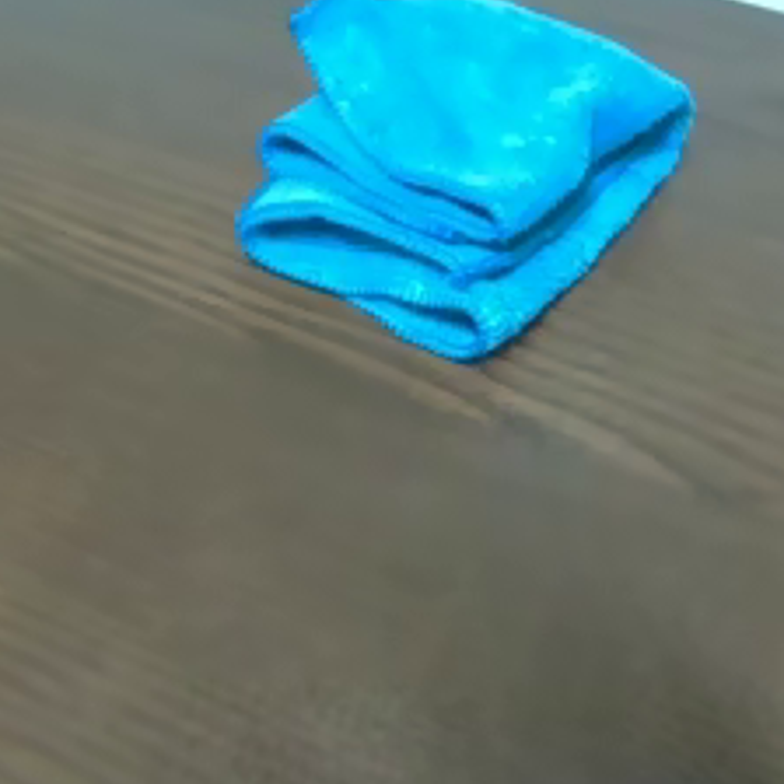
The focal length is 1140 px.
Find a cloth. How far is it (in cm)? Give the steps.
Position in the image: (477, 152)
Edges: (310, 102), (614, 237)
Span in the image = sqrt((614 - 310)^2 + (237 - 102)^2) = 333 px
True span: about 11.2 cm
Depth = focal length * true span / span in the image = 1140 * 11.2 / 333 = 38.3 cm
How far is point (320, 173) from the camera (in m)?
0.36
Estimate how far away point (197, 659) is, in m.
0.27
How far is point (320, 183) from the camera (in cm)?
36.3
